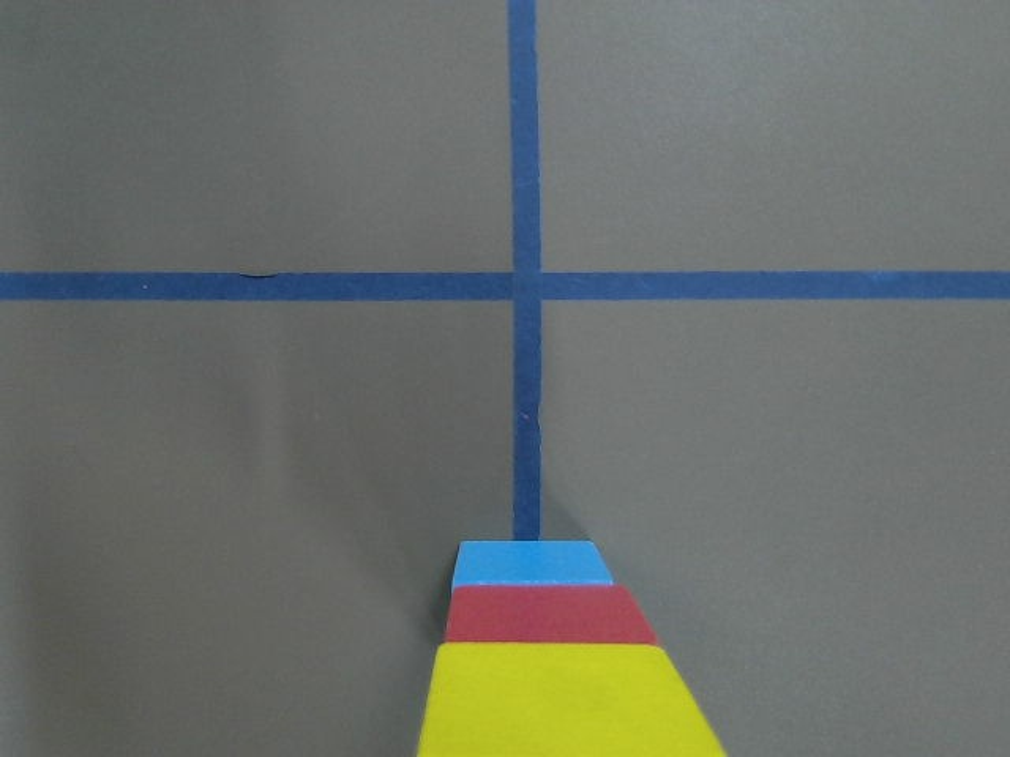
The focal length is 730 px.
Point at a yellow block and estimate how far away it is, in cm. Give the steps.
Position in the image: (502, 701)
Edges: (428, 700), (693, 700)
Size in the image = 693 - 428 = 265 px
Real size: about 5.2 cm
Depth = focal length * real size / size in the image = 730 * 5.2 / 265 = 14.3 cm
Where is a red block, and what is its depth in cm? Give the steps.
Position in the image: (485, 614)
Edges: (450, 612), (643, 615)
Size in the image = sqrt((643 - 450)^2 + (615 - 612)^2) = 193 px
Real size: about 4.9 cm
Depth = focal length * real size / size in the image = 730 * 4.9 / 193 = 18.5 cm
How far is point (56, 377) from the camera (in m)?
0.263
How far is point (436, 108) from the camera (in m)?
0.259
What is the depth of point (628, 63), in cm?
25.8
